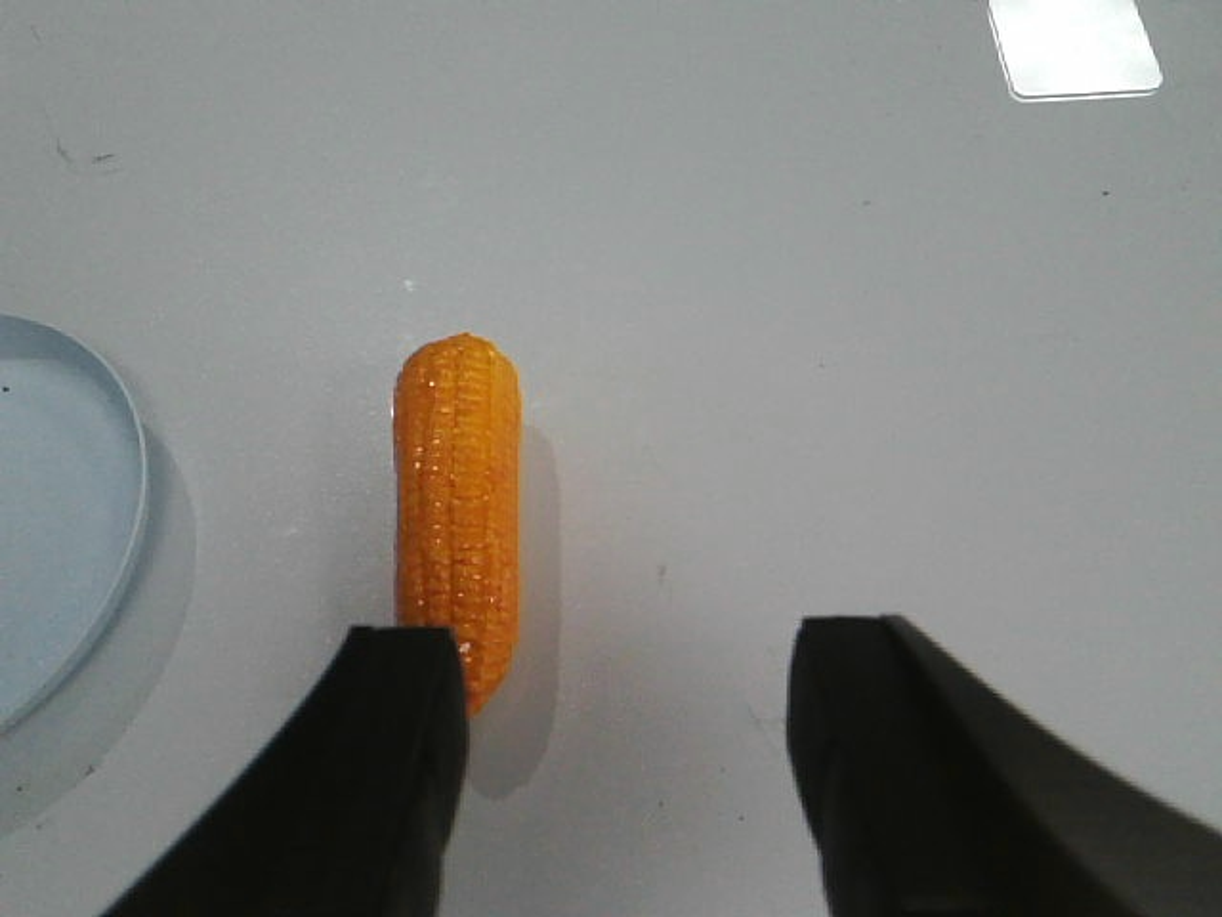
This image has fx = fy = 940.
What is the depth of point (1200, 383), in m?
0.355
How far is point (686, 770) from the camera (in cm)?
30.2
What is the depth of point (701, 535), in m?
0.339
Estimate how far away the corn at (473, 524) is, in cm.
30.3
